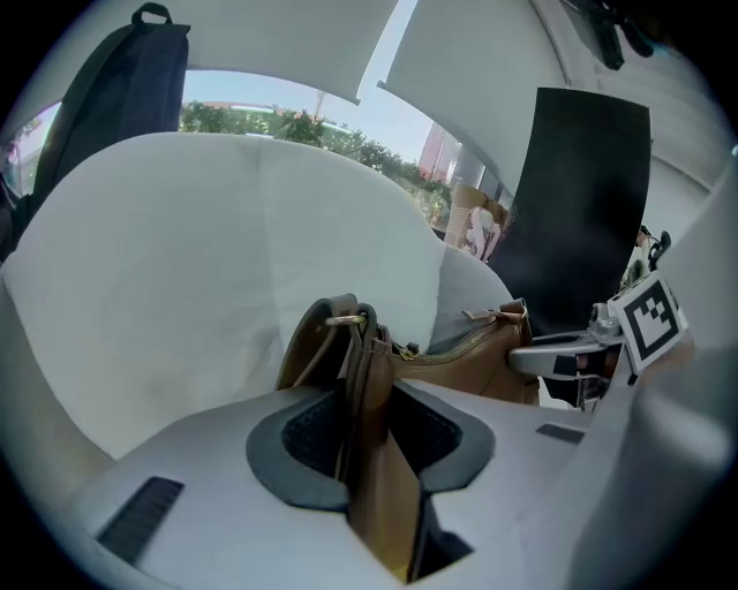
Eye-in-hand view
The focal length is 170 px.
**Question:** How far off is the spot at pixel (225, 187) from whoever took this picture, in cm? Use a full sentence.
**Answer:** The range from the camera to the spot at pixel (225, 187) is 9.1 centimetres.

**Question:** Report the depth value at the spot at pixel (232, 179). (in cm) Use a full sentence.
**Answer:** The spot at pixel (232, 179) is at a depth of 9.4 centimetres.

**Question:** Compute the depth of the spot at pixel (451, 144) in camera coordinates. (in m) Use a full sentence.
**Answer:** In camera coordinates, the spot at pixel (451, 144) has a depth of 0.515 metres.

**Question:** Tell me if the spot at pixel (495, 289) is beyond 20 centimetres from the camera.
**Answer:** Yes

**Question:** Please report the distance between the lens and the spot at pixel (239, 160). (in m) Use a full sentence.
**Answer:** From the viewpoint of this photo, the spot at pixel (239, 160) is 0.097 metres away.

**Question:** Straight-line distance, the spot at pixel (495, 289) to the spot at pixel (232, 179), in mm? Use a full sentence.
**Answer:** The spot at pixel (495, 289) and the spot at pixel (232, 179) are 356 millimetres apart.

